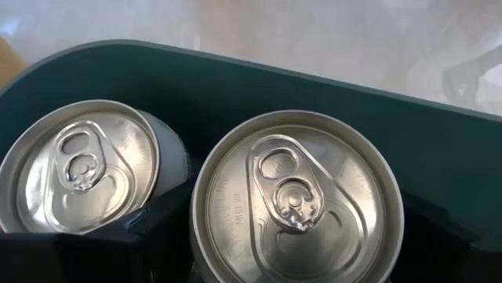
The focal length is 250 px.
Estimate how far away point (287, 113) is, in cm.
8.5
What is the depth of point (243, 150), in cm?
8.3
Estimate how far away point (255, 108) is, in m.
0.125
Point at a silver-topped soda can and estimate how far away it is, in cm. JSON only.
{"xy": [296, 219], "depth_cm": 7.2}
